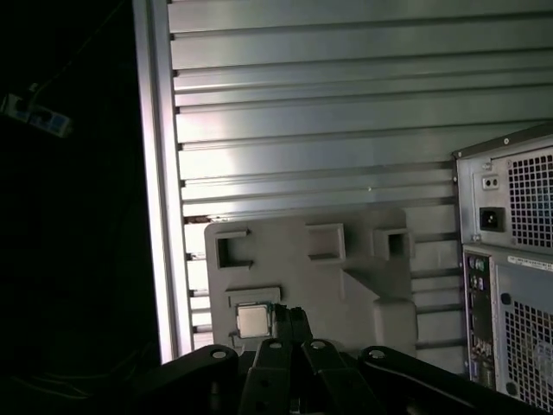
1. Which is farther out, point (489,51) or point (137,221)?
point (137,221)
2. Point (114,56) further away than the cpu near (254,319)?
Yes
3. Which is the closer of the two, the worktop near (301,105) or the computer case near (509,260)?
computer case
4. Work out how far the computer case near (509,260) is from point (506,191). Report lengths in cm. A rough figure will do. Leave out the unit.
7
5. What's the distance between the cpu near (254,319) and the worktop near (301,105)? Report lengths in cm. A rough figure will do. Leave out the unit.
23
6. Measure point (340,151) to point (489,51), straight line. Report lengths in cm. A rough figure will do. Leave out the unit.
20
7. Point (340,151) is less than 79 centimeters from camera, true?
Yes
